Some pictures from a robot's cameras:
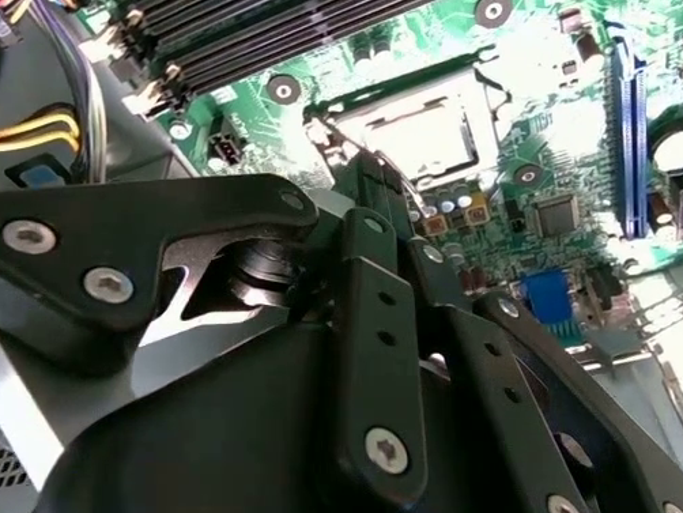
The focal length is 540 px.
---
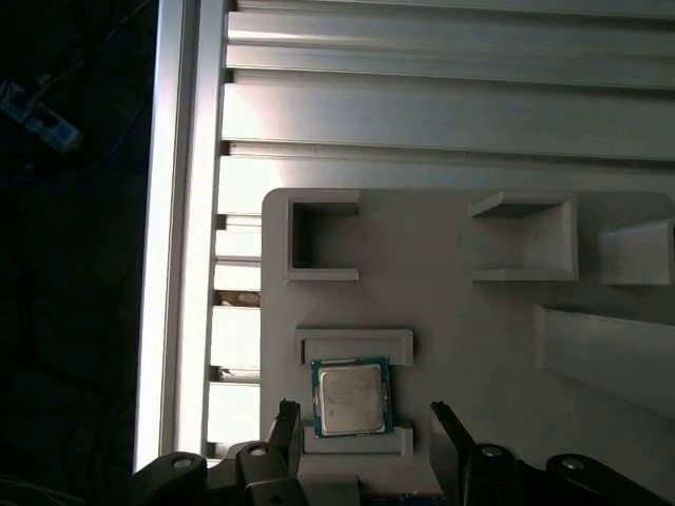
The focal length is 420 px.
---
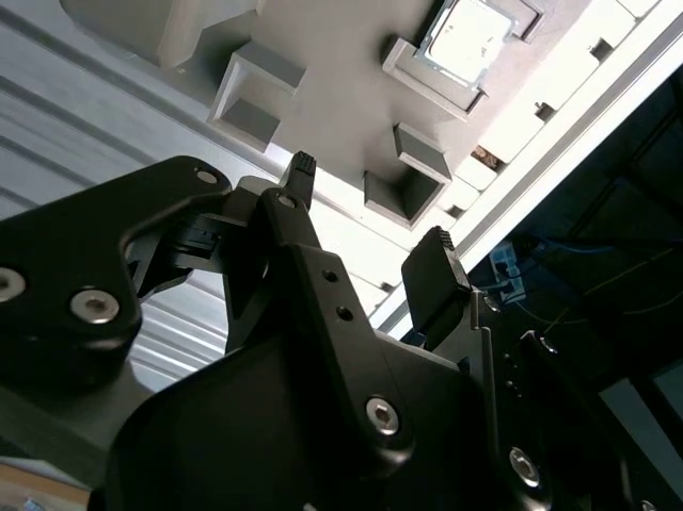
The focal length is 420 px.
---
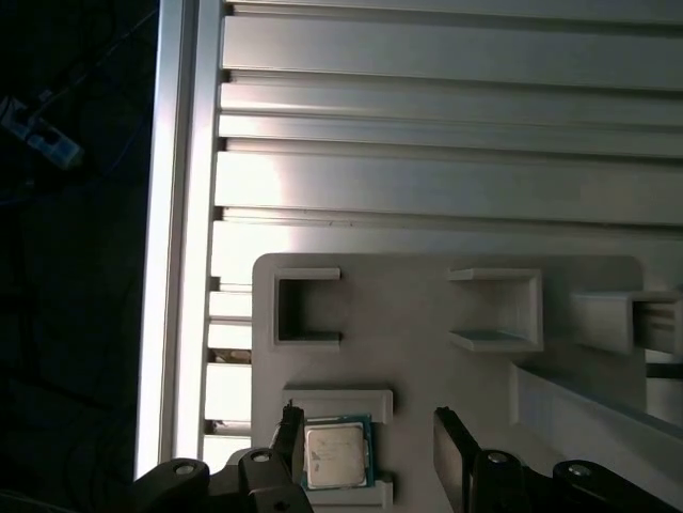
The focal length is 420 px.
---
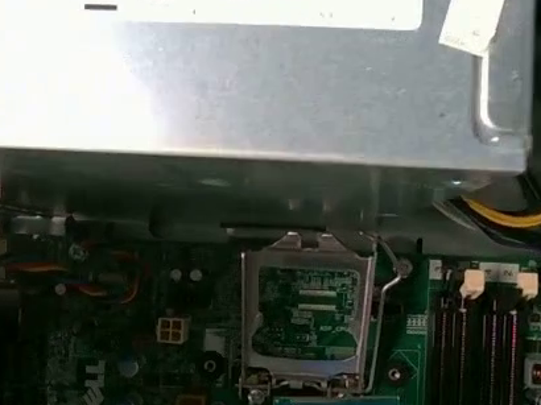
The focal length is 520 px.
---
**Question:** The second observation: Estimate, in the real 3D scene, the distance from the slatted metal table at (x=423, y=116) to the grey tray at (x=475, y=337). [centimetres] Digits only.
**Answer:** 12.0

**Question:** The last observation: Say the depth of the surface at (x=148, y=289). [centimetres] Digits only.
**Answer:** 21.0

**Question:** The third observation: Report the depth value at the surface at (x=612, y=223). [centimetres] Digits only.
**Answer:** 119.1

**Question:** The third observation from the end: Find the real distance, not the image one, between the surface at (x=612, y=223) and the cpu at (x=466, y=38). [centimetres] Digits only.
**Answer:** 121.7

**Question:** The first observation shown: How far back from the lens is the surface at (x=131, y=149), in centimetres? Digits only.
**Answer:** 22.0

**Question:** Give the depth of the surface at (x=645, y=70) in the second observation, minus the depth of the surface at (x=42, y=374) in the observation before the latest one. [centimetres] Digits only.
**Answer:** -80.8

